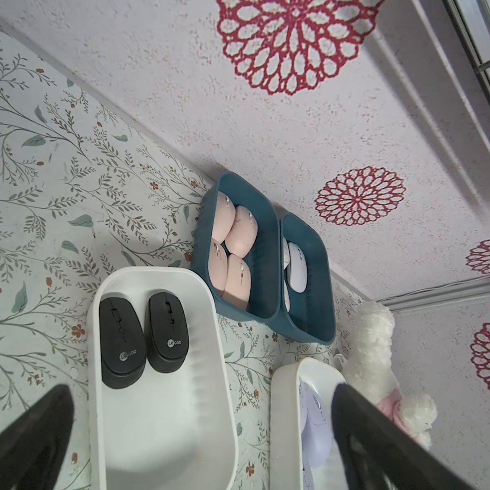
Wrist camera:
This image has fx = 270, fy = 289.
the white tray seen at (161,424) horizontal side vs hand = left
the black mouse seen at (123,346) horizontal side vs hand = left
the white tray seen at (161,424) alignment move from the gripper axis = 6 centimeters left; 25 centimeters down
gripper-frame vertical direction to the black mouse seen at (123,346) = down
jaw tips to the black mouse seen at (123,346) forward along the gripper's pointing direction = 17 centimeters
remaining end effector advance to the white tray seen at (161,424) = 14 centimeters
